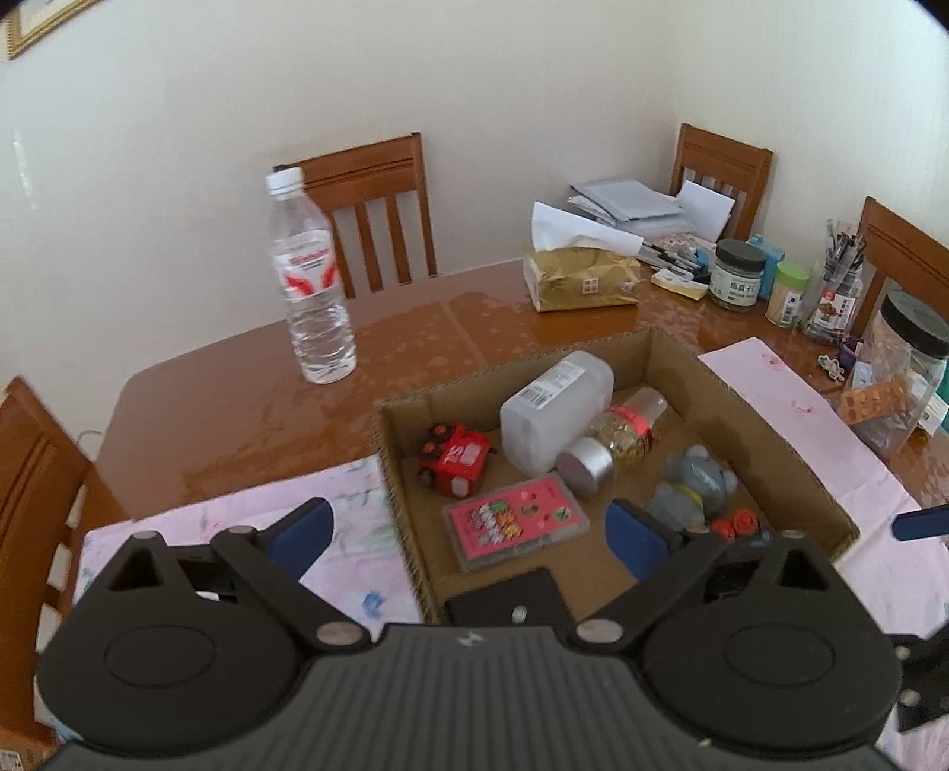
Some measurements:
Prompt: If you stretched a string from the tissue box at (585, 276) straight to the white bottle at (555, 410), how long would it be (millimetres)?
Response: 258 mm

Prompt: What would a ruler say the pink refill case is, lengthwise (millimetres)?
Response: 86 mm

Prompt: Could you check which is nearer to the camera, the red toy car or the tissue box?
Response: the red toy car

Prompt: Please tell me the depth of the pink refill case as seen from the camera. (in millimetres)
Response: 277 mm

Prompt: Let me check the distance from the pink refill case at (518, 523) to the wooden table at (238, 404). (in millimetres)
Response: 336 mm

